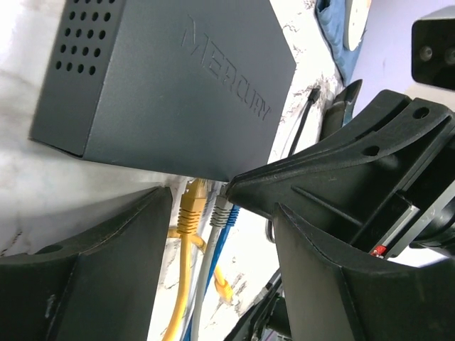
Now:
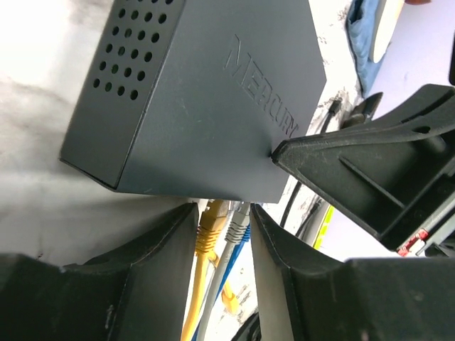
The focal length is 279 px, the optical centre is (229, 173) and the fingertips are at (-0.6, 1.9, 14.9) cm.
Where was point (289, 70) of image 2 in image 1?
[251, 52]
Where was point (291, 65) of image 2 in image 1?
[252, 47]
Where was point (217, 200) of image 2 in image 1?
[194, 180]
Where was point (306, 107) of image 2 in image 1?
[277, 91]
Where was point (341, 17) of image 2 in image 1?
[309, 6]
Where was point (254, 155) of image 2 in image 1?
[227, 133]
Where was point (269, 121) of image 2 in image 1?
[238, 102]
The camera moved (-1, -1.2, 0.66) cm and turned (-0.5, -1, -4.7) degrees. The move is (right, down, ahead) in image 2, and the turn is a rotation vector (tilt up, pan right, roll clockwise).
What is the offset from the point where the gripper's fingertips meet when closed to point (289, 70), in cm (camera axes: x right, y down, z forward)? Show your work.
Match in image 1: (251, 52)
Lens distortion: small
Without the rotation = (251, 52) rotated by (0.5, 1, 4.7) degrees = (266, 51)
Disparity in x = 266 − 289 = -23 px
Pixels from centre = 266 − 229 = 37 px
Depth = (focal length × move right − pixels from centre × move ahead) / disparity = (279 × (-1) − 37 × 0.66) / (-23) = (-279 − 24.42) / (-23) = -303.42 / (-23) = 13.2 cm
Right of the camera = (x − centre x) × depth / focal length = (289 − 229) × 13.2 / 279 = 2.8 cm
Down from the camera = (y − centre y) × depth / focal length = (70 − 173) × 13.2 / 279 = -4.9 cm
From the fingertips = (right, down, depth) − fingertips = (2.8, -4.9, 13.2) − (-0.6, 1.9, 14.9) = (3.4, -6.8, -1.7) cm
Would the fingertips close on that exact spot? no
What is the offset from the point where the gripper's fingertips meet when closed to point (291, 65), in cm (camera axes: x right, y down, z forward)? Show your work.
Match in image 1: (252, 47)
Lens distortion: small
Without the rotation = (252, 47) rotated by (0.5, 1, 4.7) degrees = (267, 46)
Disparity in x = 267 − 291 = -24 px
Pixels from centre = 267 − 229 = 38 px
Depth = (focal length × move right − pixels from centre × move ahead) / disparity = (279 × (-1) − 38 × 0.66) / (-24) = (-279 − 25.08) / (-24) = -304.08 / (-24) = 12.7 cm
Right of the camera = (x − centre x) × depth / focal length = (291 − 229) × 12.7 / 279 = 2.8 cm
Down from the camera = (y − centre y) × depth / focal length = (65 − 173) × 12.7 / 279 = -4.9 cm
From the fingertips = (right, down, depth) − fingertips = (2.8, -4.9, 12.7) − (-0.6, 1.9, 14.9) = (3.4, -6.8, -2.2) cm
Would the fingertips close on that exact spot? no
